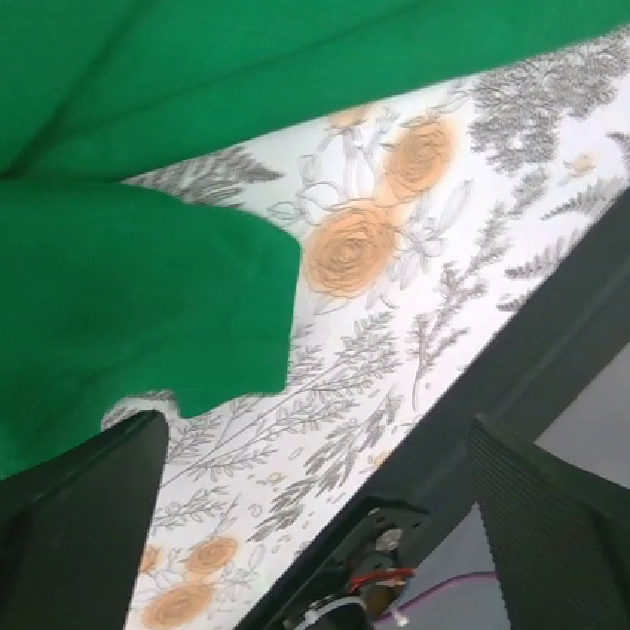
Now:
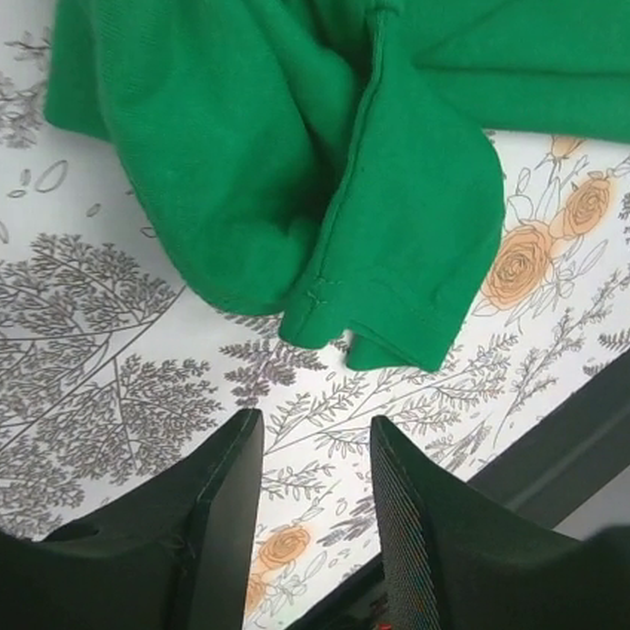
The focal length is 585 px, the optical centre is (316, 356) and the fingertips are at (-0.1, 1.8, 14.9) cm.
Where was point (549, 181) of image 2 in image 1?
[347, 155]
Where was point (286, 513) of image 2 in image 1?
[195, 533]
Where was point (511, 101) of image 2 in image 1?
[218, 115]
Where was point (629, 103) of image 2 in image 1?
[399, 45]
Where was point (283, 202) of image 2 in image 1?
out of view
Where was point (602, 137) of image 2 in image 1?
[384, 95]
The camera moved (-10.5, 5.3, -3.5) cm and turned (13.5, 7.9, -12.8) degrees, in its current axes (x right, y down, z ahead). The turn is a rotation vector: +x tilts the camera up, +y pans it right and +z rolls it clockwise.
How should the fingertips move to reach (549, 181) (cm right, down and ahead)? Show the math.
In image 1: (347, 155)
Lens distortion: small
Corrected for the turn = (347, 155) rotated by (-13.5, -7.9, 12.8) degrees = (294, 302)
Parallax in x = 294 - 549 = -255 px
Pixels from centre = 294 - 316 = -22 px
Depth = (focal length * move right - pixels from centre * move ahead) / parallax = (585 * (-10.5) - (-22) * (-3.5)) / (-255) = (-6142.5 - 77) / (-255) = -6219.5 / (-255) = 24.4 cm
Right of the camera = (x - centre x) * depth / focal length = (549 - 316) * 24.4 / 585 = 9.7 cm
Down from the camera = (y - centre y) * depth / focal length = (181 - 356) * 24.4 / 585 = -7.3 cm
Offset = (right, down, depth) - fingertips = (9.7, -7.3, 24.4) - (-0.1, 1.8, 14.9) = (9.8, -9.1, 9.5) cm
Between the fingers? no
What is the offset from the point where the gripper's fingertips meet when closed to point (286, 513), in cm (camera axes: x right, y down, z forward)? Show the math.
In image 1: (195, 533)
Lens distortion: small
Corrected for the turn = (195, 533) rotated by (-13.5, -7.9, 12.8) degrees = (31, 662)
Parallax in x = 31 - 286 = -255 px
Pixels from centre = 31 - 316 = -285 px
Depth = (focal length * move right - pixels from centre * move ahead) / parallax = (585 * (-10.5) - (-285) * (-3.5)) / (-255) = (-6142.5 - 997.5) / (-255) = -7140 / (-255) = 28.0 cm
Right of the camera = (x - centre x) * depth / focal length = (286 - 316) * 28.0 / 585 = -1.4 cm
Down from the camera = (y - centre y) * depth / focal length = (513 - 356) * 28.0 / 585 = 7.5 cm
Offset = (right, down, depth) - fingertips = (-1.4, 7.5, 28.0) - (-0.1, 1.8, 14.9) = (-1.3, 5.7, 13.1) cm
Between the fingers? no
